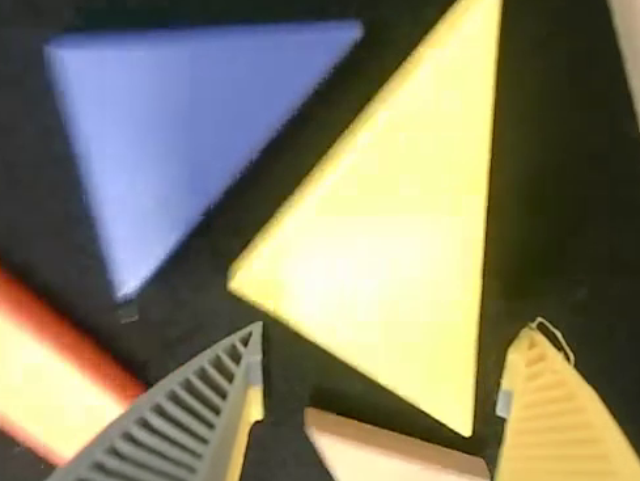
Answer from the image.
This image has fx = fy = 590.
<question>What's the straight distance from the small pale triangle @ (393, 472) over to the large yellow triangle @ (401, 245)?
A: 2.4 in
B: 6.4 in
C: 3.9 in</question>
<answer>A</answer>
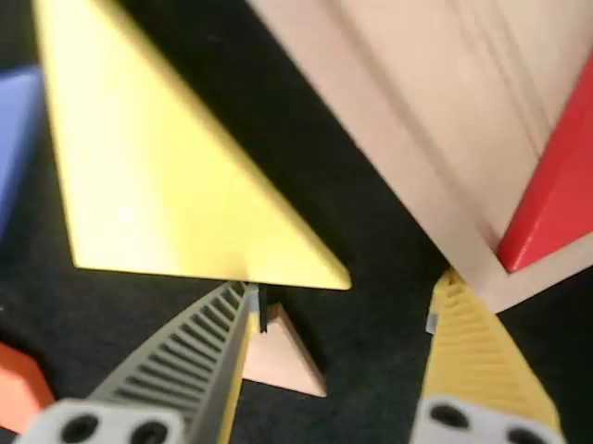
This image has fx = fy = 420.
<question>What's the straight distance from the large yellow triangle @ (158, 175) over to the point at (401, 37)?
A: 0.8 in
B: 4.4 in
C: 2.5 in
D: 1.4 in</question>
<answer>C</answer>
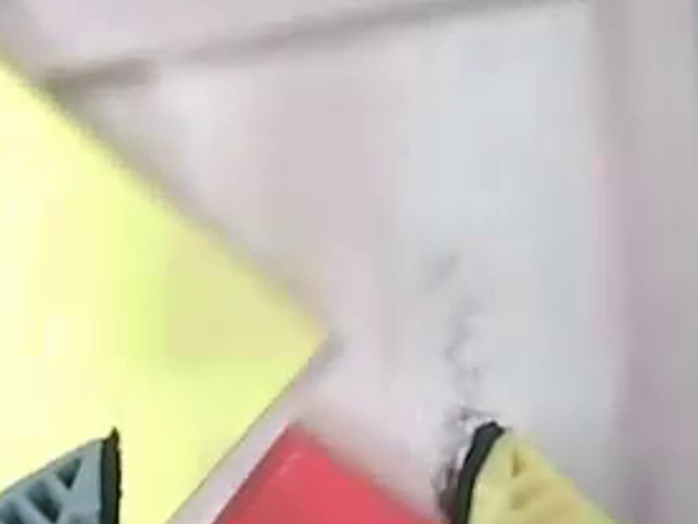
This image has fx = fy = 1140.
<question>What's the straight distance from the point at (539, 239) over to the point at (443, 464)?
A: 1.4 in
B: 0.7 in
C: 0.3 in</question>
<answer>A</answer>
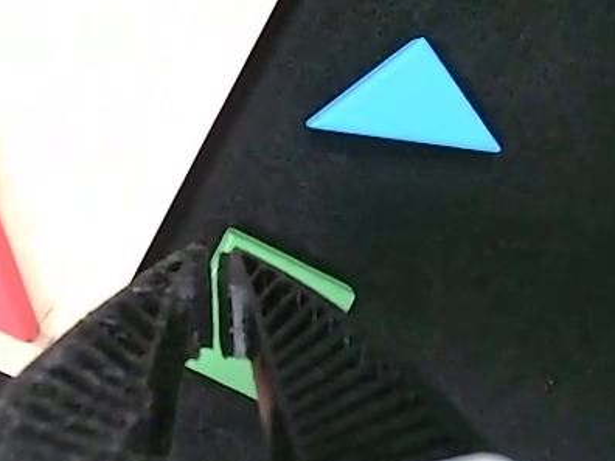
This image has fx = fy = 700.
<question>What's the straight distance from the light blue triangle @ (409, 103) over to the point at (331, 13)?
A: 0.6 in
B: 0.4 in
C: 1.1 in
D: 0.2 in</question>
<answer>C</answer>
